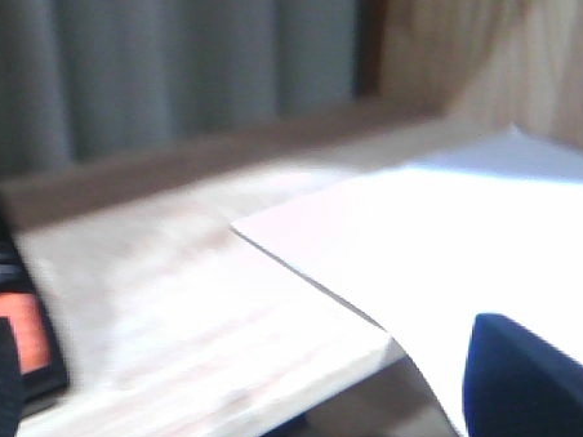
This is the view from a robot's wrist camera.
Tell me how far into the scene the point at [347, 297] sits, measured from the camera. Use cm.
32.4 cm
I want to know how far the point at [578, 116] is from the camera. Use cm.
51.0 cm
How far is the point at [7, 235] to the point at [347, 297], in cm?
16.4 cm
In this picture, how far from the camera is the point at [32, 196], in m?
0.418 m
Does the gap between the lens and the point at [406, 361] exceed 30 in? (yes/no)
No
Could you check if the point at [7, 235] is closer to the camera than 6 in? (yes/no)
No
